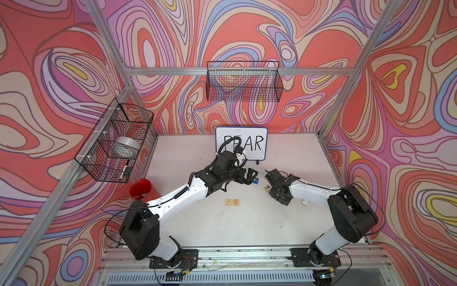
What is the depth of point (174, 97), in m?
1.051
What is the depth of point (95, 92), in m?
0.726
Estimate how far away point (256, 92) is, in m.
1.032
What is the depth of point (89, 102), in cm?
69.4
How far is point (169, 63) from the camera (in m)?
0.902
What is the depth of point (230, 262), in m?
0.743
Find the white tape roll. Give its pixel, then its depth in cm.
(124, 146), 70.6 cm
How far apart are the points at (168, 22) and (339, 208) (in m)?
0.963
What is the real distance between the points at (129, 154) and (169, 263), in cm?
46.2
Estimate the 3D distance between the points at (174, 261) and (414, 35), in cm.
120.6
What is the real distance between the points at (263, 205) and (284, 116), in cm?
60.6
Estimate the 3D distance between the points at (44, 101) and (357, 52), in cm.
127.1
